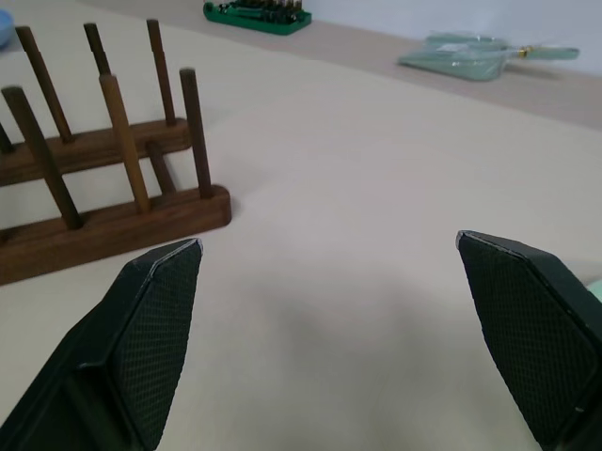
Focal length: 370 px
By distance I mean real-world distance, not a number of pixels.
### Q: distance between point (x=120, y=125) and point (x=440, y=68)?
about 407 millimetres

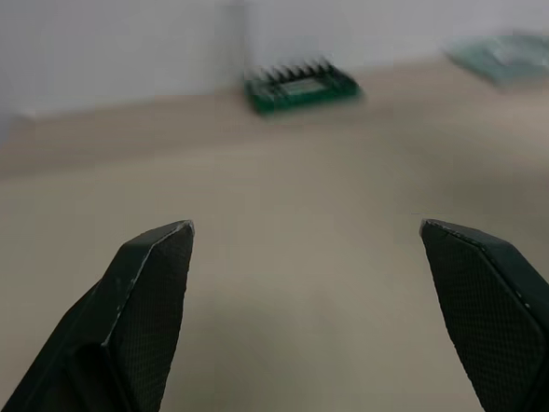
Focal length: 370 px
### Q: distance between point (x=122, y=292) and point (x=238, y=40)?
about 528 millimetres

